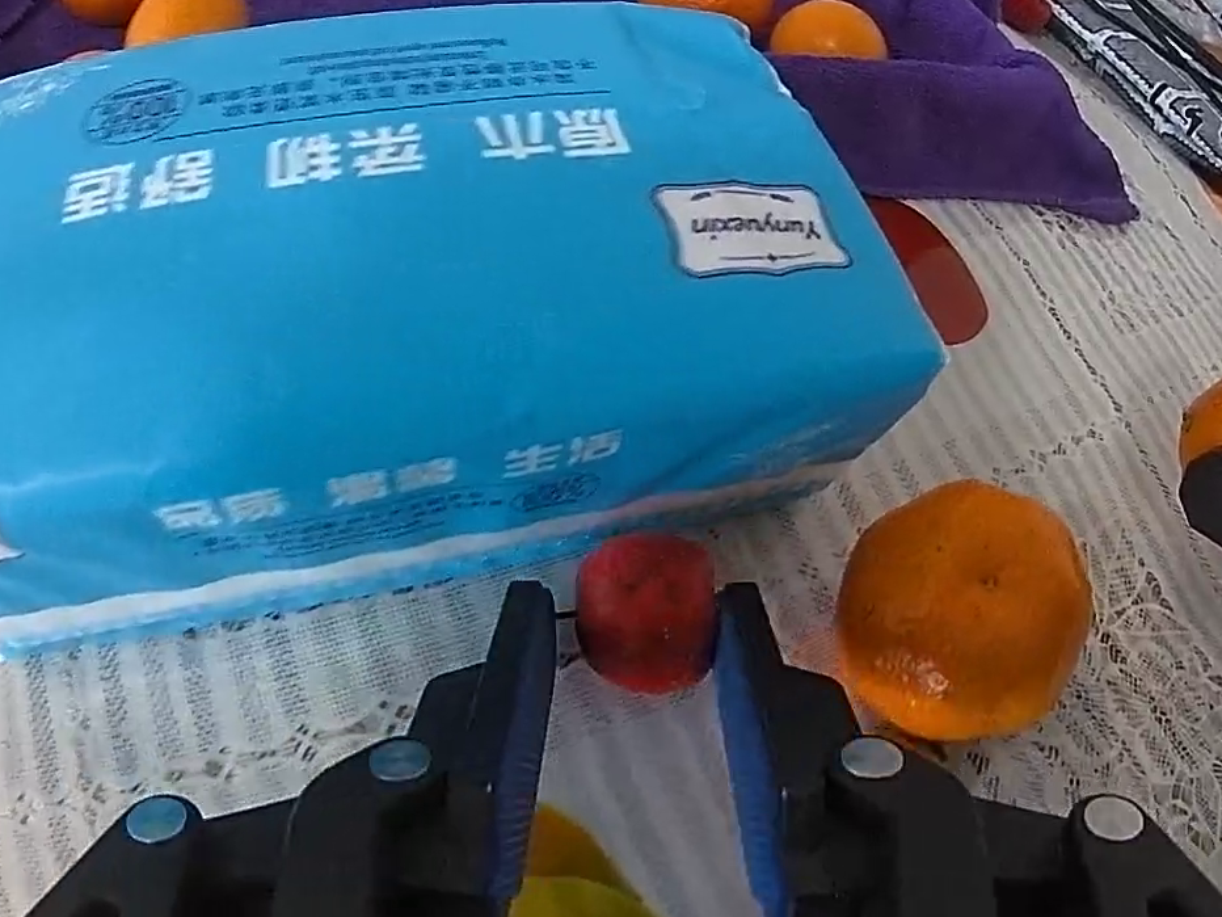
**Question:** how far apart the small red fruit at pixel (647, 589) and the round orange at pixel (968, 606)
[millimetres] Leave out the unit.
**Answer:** 48

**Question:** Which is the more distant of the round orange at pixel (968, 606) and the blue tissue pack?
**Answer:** round orange

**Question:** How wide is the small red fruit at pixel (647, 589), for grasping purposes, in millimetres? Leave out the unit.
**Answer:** 20

